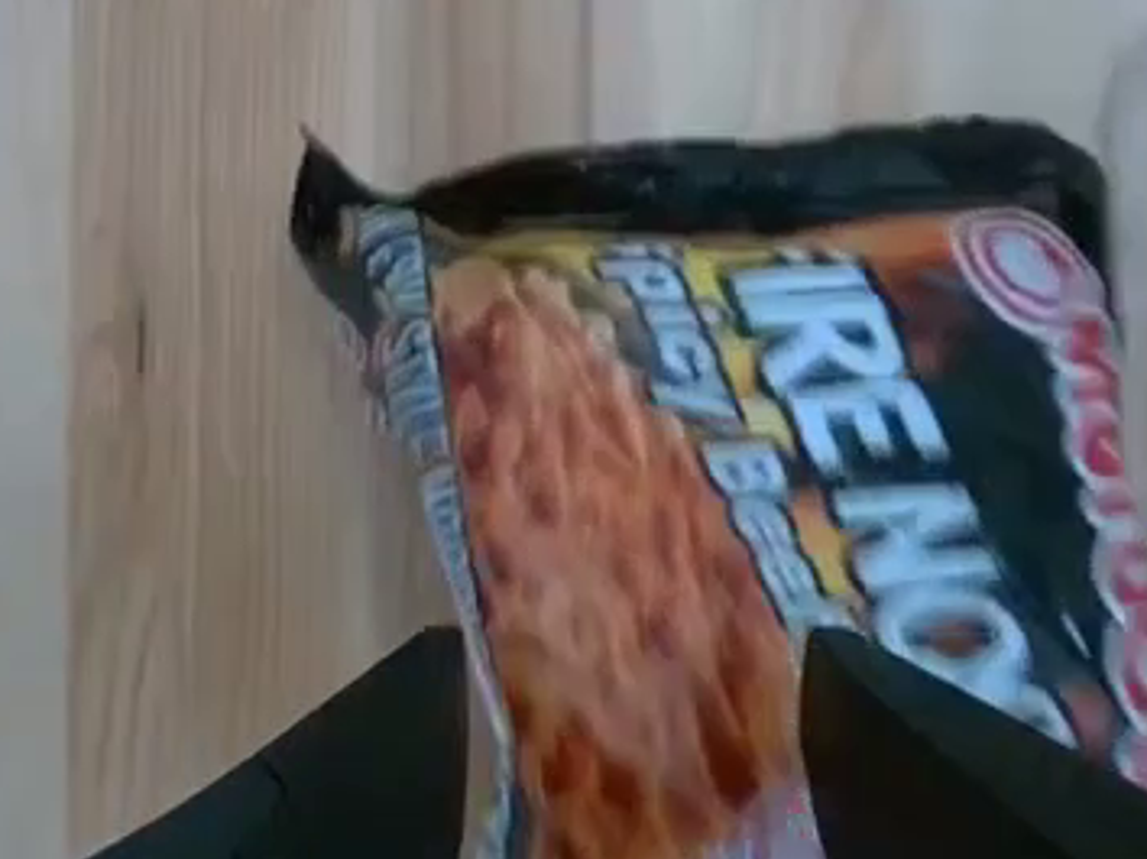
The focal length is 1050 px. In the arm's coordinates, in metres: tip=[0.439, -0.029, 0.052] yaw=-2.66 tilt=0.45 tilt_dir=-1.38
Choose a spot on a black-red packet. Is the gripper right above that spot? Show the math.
Black-red packet: pixel (792, 555)
Where the gripper would land: (629, 667)
Gap right in the picture ≈ 0.020 m
Gap up in the picture ≈ 0.012 m
Picture right, in the arm's axes = (cos(yaw), sin(yaw)) = (cos(-2.66), sin(-2.66)) = (-0.886, -0.463)
Picture up, in the arm's axes = (-sin(yaw), cos(yaw)) = (0.463, -0.886)
Move = gap right × picture right + gap up × picture up = 0.020 × (-0.886, -0.463) + 0.012 × (0.463, -0.886) = (-0.012, -0.020) m
Target = tip + move = (0.439, -0.029) + (-0.012, -0.020) = (0.427, -0.049) m
Length of the move = √((-0.012)² + (-0.020)²) = 0.023 m
Lined up (within 0.02 m)? 0.023 ≥ 0.02, so no
